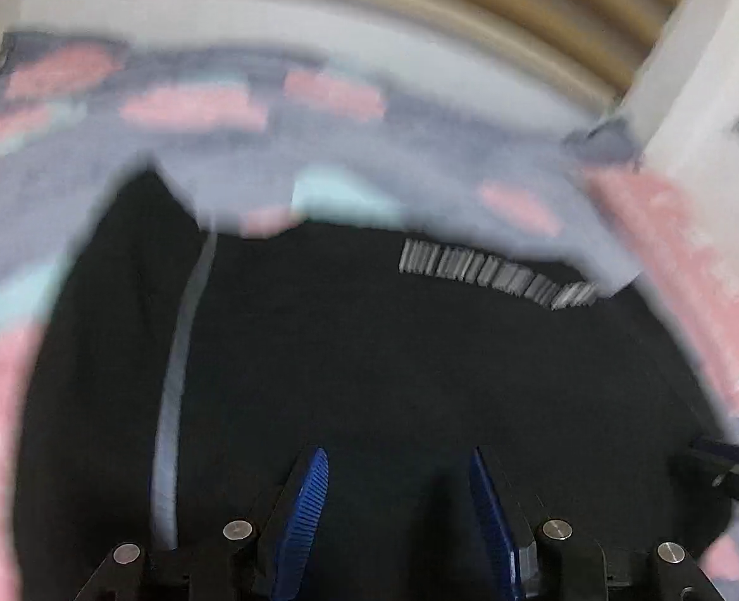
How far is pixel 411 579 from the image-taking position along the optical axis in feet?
0.355

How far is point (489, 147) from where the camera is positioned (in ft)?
2.520

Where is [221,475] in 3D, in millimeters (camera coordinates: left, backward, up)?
(51, -116, -57)

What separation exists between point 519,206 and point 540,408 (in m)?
0.500

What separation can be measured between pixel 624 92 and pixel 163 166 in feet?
4.017

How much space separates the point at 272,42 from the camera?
749 mm

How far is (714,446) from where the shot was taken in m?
0.153

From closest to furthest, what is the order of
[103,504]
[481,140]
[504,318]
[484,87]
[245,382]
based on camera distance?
[103,504] < [245,382] < [504,318] < [481,140] < [484,87]

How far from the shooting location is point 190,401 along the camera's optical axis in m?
0.133

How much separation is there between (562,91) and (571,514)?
1149 mm

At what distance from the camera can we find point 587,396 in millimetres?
190

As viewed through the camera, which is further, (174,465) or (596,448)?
(596,448)

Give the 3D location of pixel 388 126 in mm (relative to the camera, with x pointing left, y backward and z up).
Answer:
(-29, -651, 311)

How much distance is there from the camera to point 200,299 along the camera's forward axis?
0.170 meters

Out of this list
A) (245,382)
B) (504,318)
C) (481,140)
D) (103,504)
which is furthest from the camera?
(481,140)

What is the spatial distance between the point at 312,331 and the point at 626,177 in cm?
95.8

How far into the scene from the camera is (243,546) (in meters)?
0.067

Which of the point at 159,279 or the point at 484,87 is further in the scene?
the point at 484,87

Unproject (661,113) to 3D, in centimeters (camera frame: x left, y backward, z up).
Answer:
(-80.5, -79.4, 57.4)

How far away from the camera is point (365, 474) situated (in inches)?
5.22

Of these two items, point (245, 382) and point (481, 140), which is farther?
point (481, 140)

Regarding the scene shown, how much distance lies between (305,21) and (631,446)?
3.162ft

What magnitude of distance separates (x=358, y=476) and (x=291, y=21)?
37.01 inches
